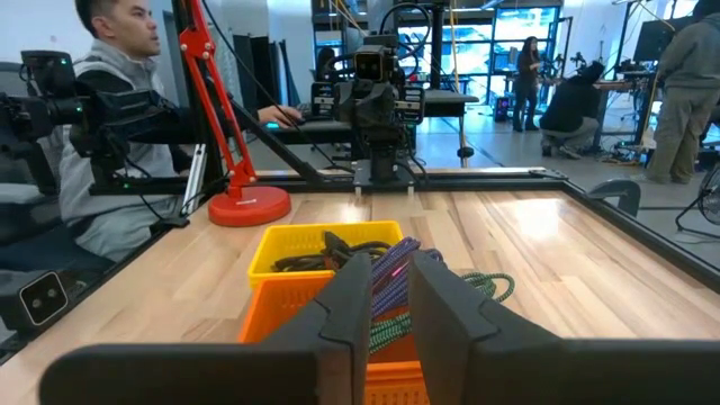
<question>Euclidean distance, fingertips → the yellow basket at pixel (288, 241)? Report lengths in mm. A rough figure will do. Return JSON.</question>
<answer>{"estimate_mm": 333}</answer>
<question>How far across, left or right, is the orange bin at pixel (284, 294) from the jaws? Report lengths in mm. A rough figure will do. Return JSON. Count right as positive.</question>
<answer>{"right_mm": -76}</answer>
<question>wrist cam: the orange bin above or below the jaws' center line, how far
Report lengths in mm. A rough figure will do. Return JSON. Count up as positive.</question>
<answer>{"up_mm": -132}</answer>
